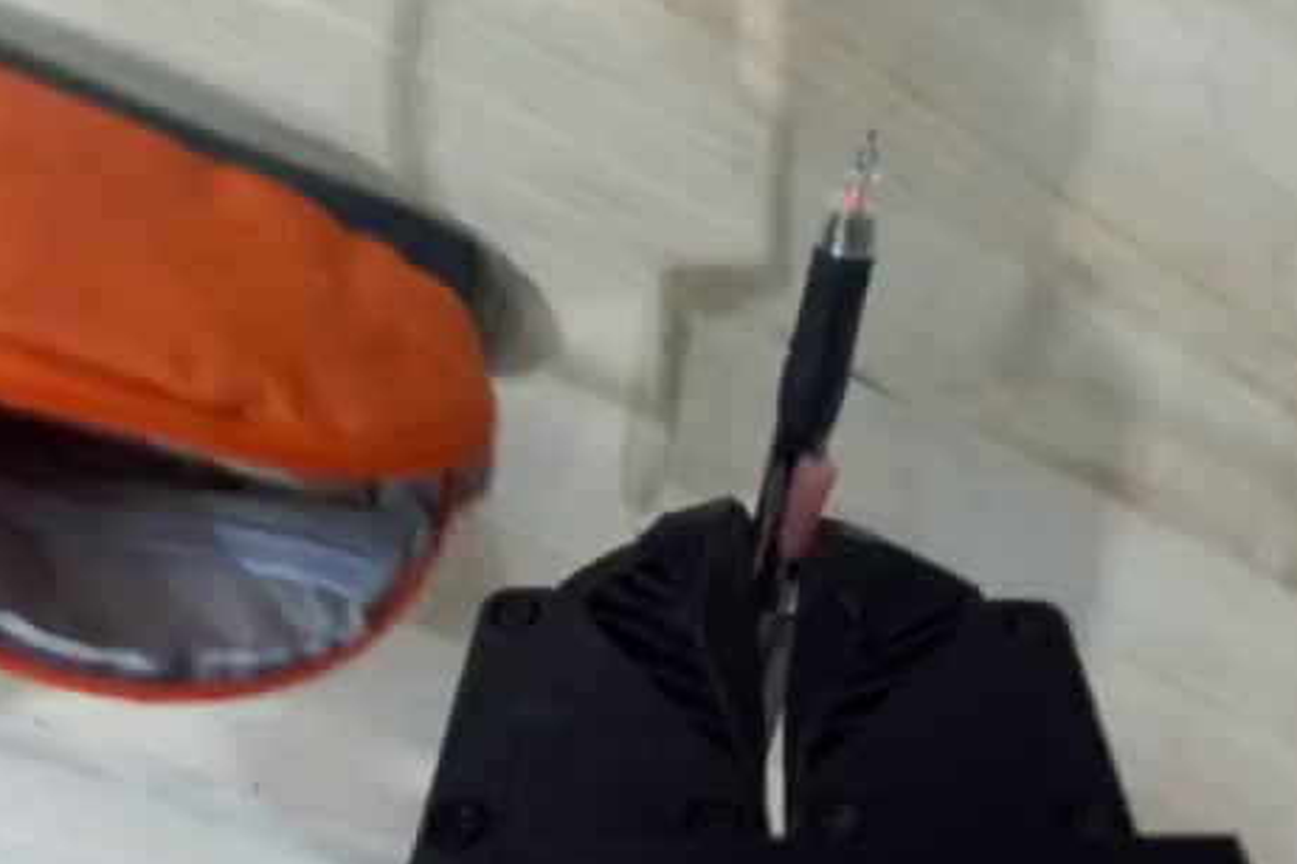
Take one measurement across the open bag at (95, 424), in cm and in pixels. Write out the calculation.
Actual size ≈ 12.7 cm
Edge pixels: (0, 666), (210, 132)
Size in the image = sqrt((210 - 0)^2 + (666 - 132)^2) = 574 px
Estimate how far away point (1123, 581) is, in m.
0.304
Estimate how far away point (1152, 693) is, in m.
0.324
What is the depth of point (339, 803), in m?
0.350
